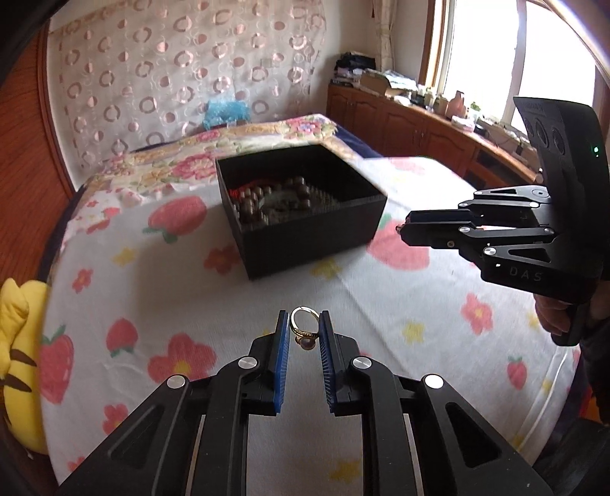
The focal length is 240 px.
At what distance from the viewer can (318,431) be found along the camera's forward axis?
119mm

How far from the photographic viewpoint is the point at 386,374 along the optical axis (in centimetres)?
7.2

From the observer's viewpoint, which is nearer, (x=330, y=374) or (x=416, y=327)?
(x=330, y=374)

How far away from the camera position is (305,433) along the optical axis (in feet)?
0.385

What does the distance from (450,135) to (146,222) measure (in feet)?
4.842

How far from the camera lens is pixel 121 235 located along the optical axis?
0.718 ft

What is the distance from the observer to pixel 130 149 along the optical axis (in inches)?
54.60

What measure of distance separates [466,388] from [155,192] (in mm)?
1001

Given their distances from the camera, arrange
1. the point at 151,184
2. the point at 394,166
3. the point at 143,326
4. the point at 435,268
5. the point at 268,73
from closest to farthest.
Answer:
the point at 143,326
the point at 435,268
the point at 394,166
the point at 151,184
the point at 268,73

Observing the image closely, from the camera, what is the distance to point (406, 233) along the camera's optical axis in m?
0.157

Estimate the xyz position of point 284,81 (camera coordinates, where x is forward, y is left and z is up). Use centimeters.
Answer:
(159.4, 17.1, 154.2)

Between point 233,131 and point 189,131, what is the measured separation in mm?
809

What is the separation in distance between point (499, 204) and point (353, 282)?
0.141 metres

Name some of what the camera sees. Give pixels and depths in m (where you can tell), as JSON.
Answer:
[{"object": "gold ring", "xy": [303, 328]}, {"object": "black open box", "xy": [305, 236], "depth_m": 0.180}, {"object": "yellow plush toy", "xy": [15, 343]}]

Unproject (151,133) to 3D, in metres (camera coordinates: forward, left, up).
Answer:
(1.411, 1.258, 1.031)

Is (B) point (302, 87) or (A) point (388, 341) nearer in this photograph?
(A) point (388, 341)

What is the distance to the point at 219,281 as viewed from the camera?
0.190m

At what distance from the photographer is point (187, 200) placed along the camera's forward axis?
26.5 cm
